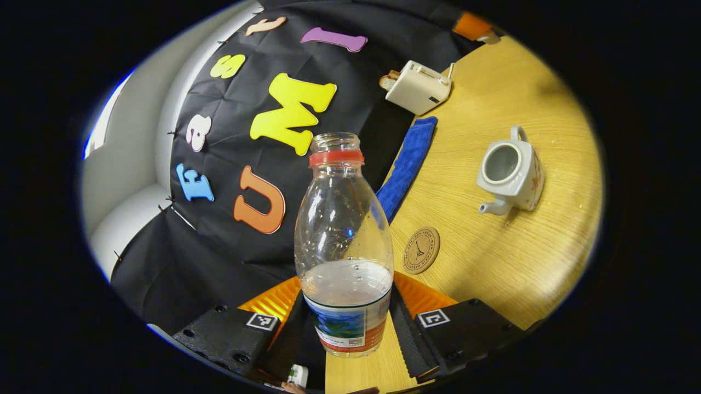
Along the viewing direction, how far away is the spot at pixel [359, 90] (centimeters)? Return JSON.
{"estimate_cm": 51.8}
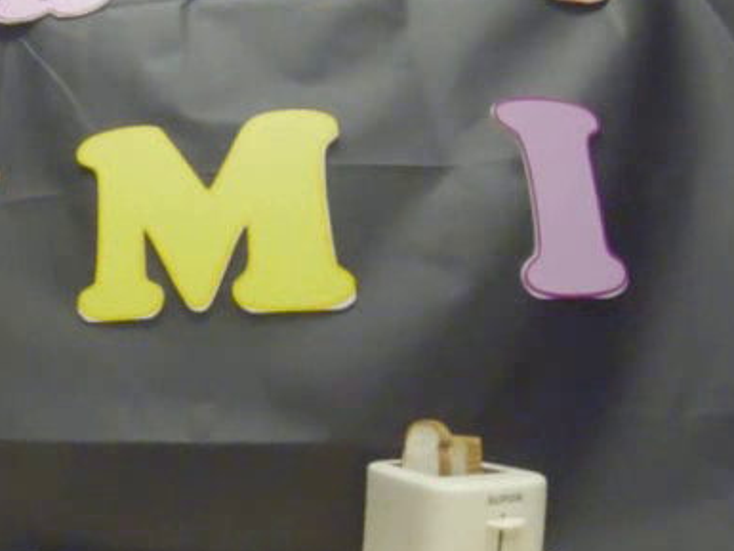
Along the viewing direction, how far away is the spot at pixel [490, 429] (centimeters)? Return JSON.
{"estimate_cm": 79.3}
